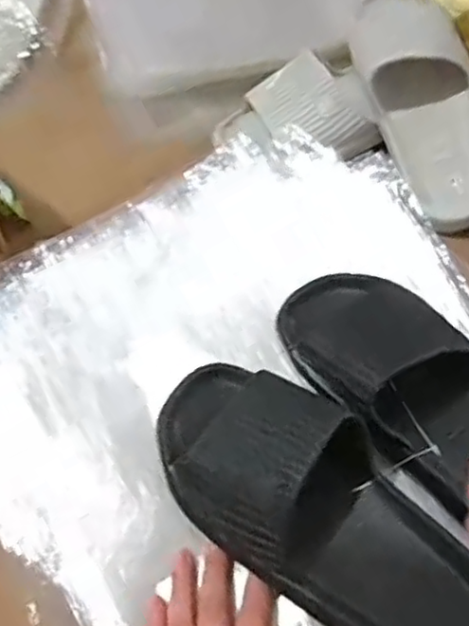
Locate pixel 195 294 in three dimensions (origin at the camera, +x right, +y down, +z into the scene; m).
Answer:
(-0.030, -0.015, 0.558)

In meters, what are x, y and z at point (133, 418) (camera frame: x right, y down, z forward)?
(-0.072, 0.078, 0.498)

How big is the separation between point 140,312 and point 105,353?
0.148ft

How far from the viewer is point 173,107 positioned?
29.11 inches

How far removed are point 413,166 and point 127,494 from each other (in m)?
0.385

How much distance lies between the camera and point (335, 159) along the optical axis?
1.945 ft

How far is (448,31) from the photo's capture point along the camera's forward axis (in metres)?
0.630

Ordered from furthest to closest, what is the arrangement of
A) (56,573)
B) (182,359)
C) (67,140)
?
(67,140) > (182,359) > (56,573)

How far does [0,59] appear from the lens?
0.782 meters

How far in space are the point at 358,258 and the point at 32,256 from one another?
0.265 m

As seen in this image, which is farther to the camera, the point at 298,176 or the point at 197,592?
the point at 298,176

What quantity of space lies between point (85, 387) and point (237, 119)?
0.329m

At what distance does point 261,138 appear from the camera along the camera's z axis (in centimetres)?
65.9

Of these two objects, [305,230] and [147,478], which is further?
[305,230]

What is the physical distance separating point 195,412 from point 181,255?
0.164 m

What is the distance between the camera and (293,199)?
586 mm

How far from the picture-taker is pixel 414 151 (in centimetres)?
61.1

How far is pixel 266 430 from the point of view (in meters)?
0.424

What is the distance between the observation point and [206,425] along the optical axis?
45.0 cm

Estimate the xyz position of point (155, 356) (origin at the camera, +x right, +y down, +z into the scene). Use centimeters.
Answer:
(-5.9, 3.4, 52.8)

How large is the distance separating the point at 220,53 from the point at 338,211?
27.7 cm

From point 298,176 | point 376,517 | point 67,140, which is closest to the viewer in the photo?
point 376,517

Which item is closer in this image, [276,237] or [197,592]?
[197,592]
